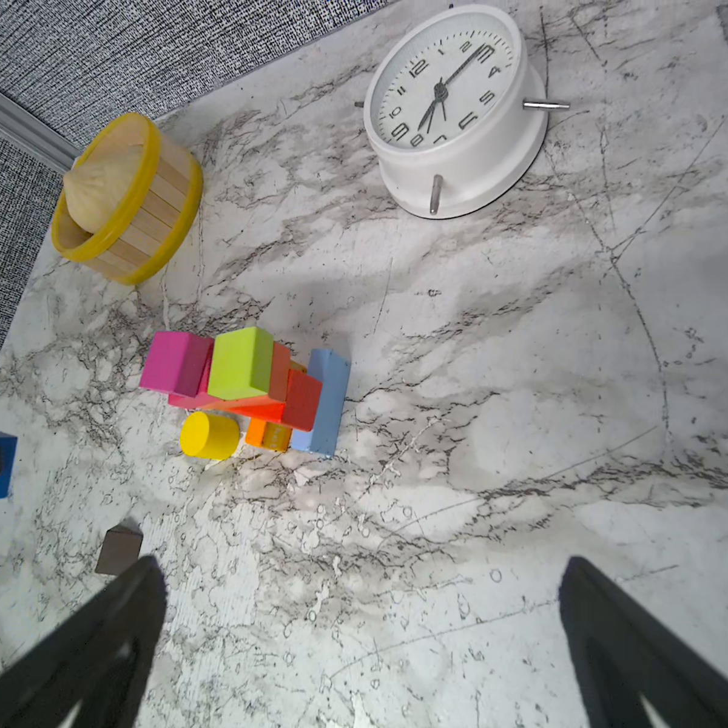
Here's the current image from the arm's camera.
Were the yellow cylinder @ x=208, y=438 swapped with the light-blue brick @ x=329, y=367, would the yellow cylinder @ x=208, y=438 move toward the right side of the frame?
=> yes
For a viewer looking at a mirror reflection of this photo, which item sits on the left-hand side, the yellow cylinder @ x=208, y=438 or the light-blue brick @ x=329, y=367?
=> the light-blue brick
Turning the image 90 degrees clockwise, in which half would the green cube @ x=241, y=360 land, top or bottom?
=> top
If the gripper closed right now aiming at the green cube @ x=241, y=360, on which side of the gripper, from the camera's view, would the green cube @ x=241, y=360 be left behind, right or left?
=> left
